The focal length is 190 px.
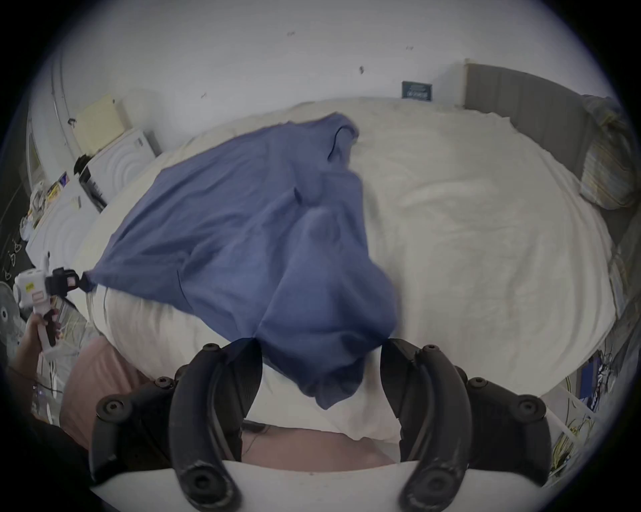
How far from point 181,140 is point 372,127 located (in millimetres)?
1489

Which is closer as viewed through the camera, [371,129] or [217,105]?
[371,129]

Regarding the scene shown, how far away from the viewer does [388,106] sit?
1.736ft

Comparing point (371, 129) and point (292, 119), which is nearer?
point (371, 129)

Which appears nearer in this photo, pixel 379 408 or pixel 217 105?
pixel 379 408

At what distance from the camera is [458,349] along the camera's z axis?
3.98 inches

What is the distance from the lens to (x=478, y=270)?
131 millimetres

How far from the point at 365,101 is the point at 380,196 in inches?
29.43

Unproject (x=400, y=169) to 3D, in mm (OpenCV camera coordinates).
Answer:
(112, -122, 233)

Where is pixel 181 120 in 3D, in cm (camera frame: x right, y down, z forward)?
(-100.8, -98.7, 89.6)

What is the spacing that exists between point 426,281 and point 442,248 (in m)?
0.040

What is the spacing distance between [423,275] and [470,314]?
0.052 m

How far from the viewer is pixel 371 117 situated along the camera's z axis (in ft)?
1.335

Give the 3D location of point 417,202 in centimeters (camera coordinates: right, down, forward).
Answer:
(10.9, -6.0, 18.9)

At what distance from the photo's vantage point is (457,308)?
11.8cm

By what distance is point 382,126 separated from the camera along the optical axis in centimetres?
34.8

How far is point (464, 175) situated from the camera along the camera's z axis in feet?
0.691

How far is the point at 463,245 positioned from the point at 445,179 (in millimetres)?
119

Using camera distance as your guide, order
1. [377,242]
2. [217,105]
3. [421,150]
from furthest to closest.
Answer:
[217,105] > [421,150] > [377,242]

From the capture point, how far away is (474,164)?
0.224m

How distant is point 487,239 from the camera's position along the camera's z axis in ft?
0.478

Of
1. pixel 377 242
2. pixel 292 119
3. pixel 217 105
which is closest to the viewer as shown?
pixel 377 242

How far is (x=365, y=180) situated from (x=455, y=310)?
18.2 centimetres
